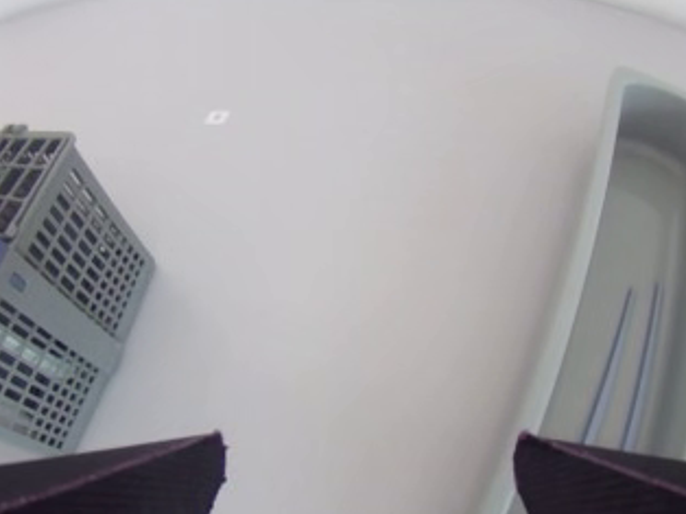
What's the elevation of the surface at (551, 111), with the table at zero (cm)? 0.0 cm
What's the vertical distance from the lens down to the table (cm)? 25.0 cm
